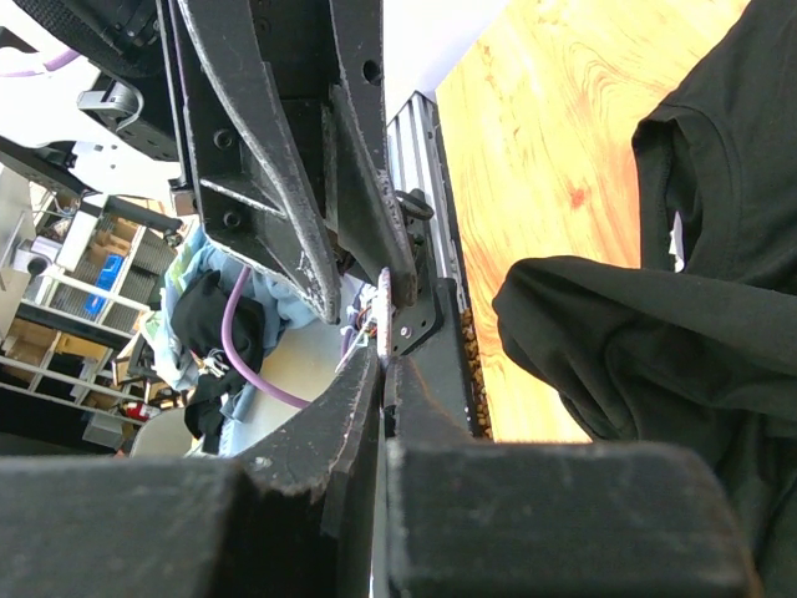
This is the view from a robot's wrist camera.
**Where along the depth axis is the garment at pixel (x=696, y=358), counting from the camera? (in m)**
0.22 meters

**Quick one: lateral offset from the jaws to the garment at pixel (x=696, y=358)? (in m)**
right: 0.12 meters

